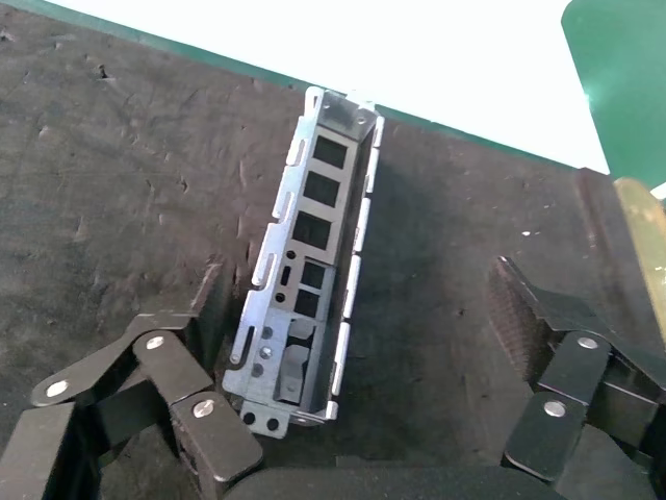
Is the felt located at (47, 188) in front of the point at (568, 308), as seen from the camera?
No

What's the camera depth reading for the point at (9, 416)?
12.5 centimeters

How far is the point at (59, 251) from where the picture was taken?
14.7 centimeters

What is the depth value of the point at (70, 153)?
15.9 centimeters

What's the depth of the point at (532, 463) in this frame?
7.4 centimeters

Which is farther from the spot the photo was taken from, the point at (364, 278) or the point at (492, 195)?
The point at (492, 195)

